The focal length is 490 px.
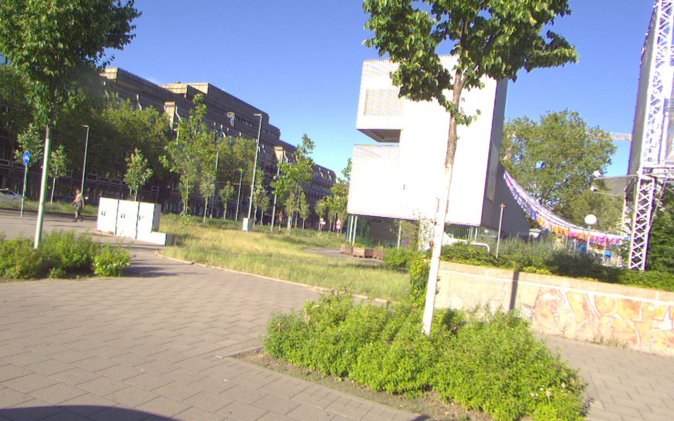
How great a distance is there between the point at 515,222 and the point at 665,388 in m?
45.0

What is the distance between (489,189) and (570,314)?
26238mm

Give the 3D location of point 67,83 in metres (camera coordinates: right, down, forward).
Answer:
(-4.93, -2.24, 8.66)

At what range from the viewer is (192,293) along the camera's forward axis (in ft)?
25.3

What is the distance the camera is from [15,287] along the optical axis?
6.65m

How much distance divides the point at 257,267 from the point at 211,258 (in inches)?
78.6

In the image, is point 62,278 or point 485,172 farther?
point 485,172

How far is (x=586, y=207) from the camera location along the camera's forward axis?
218 ft

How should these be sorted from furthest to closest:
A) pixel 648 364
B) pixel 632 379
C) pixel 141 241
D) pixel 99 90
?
pixel 141 241 > pixel 99 90 > pixel 648 364 > pixel 632 379

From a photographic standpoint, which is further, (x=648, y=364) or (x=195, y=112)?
(x=195, y=112)

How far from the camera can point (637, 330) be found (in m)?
7.75

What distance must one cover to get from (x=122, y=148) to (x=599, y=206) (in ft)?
228

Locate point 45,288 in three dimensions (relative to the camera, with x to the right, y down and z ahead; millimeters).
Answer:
(-4264, 1093, 6778)

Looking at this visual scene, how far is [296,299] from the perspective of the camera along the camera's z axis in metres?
8.45

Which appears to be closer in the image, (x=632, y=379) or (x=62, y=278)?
(x=632, y=379)

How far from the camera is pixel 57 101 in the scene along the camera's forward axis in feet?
28.0

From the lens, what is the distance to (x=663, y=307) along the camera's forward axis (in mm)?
7649

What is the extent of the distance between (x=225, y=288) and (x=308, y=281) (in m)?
2.41

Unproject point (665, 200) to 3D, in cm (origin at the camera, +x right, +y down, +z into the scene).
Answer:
(956, -25, 1504)

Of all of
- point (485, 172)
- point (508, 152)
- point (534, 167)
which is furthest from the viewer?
point (508, 152)

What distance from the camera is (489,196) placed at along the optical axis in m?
33.4

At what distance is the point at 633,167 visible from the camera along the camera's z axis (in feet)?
54.4

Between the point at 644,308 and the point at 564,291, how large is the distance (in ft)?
3.58
